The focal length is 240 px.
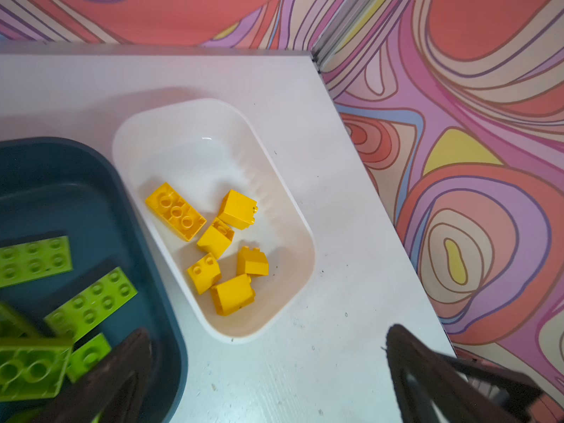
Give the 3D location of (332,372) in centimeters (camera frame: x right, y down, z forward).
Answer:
(7.0, 21.3, 34.4)

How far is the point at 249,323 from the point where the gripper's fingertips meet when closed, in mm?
173

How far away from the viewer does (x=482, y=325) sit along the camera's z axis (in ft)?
1.682

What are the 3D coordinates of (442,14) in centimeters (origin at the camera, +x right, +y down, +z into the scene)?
(26.2, -30.4, 40.6)

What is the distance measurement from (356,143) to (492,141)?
0.250 metres

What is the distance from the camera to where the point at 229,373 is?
0.896ft

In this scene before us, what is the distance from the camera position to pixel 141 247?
202 millimetres

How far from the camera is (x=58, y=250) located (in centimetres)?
20.9

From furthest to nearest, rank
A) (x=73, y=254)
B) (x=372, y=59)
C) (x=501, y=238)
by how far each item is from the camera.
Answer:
(x=372, y=59)
(x=501, y=238)
(x=73, y=254)

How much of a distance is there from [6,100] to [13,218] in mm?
126

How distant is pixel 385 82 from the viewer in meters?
0.501

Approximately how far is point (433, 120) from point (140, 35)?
513 millimetres

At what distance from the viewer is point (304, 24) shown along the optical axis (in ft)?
1.585

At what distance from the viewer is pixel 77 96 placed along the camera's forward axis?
26.5cm

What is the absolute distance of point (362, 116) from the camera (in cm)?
56.0

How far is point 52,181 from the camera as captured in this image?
221 mm

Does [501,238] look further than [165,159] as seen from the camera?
Yes

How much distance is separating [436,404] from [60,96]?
1.308 feet

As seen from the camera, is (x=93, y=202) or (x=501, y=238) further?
(x=501, y=238)

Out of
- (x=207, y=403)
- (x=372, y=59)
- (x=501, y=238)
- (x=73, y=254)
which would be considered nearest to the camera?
(x=73, y=254)

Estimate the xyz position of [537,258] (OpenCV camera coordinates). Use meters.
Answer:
(0.409, 0.070, 0.413)

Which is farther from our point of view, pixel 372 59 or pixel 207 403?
pixel 372 59

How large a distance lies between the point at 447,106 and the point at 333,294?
366mm

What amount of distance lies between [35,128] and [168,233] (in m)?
0.175

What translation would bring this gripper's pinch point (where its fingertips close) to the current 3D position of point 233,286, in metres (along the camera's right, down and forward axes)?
(-0.048, 0.031, 0.173)

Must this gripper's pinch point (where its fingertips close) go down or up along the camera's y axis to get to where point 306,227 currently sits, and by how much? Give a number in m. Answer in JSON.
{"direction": "up", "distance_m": 0.030}

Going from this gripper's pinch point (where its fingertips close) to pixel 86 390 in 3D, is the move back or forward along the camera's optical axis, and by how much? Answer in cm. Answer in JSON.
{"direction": "back", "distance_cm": 3.3}
